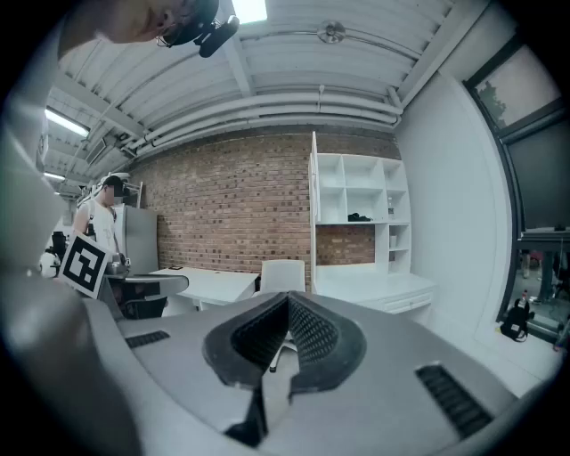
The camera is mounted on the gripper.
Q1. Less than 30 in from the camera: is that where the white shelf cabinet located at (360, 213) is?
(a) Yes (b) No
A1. b

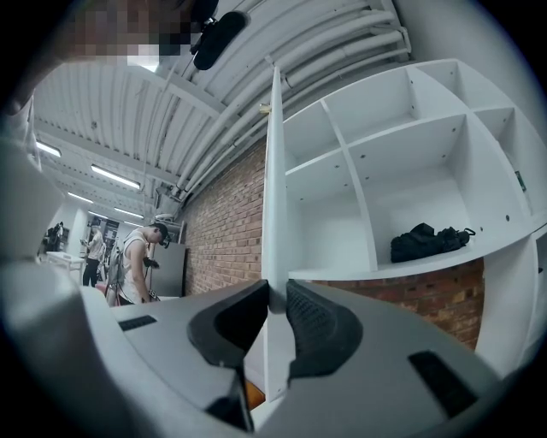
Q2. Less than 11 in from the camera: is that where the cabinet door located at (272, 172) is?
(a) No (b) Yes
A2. b

